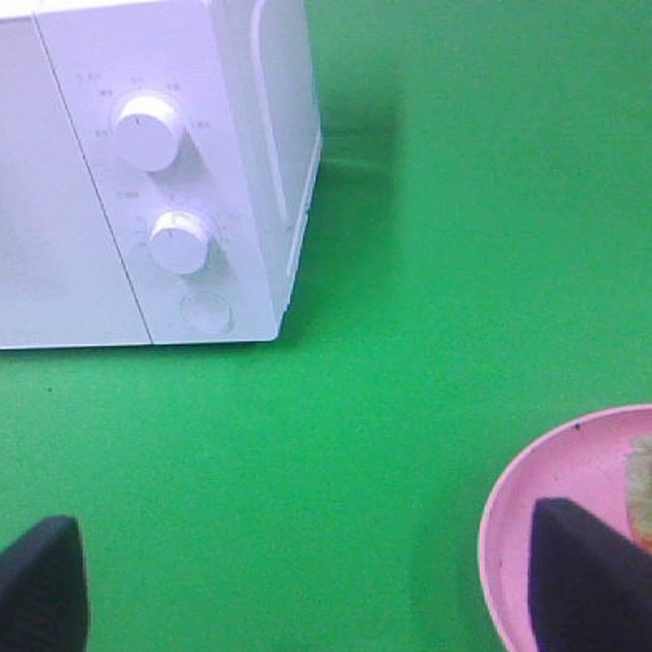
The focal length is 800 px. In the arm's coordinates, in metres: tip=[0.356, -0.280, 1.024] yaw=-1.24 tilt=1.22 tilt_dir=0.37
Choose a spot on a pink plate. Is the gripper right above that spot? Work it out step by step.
Pink plate: pixel (587, 466)
Where the gripper would land: below the picture
Error right in the picture ≈ 0.143 m
Error up in the picture ≈ 0.213 m
Picture right, in the arm's axes = (cos(yaw), sin(yaw)) = (cos(-1.24), sin(-1.24)) = (0.325, -0.946)
Picture up, in the arm's axes = (-sin(yaw), cos(yaw)) = (0.946, 0.325)
Move = error right * picture right + error up * picture up = 0.143 * (0.325, -0.946) + 0.213 * (0.946, 0.325) = (0.248, -0.066) m
Target = tip + move = (0.356, -0.280) + (0.248, -0.066) = (0.604, -0.346) m
Length of the move = sqrt(0.248^2 + (-0.066)^2) = 0.257 m
Lined up (within 0.02 m)? 0.257 >= 0.02, so no
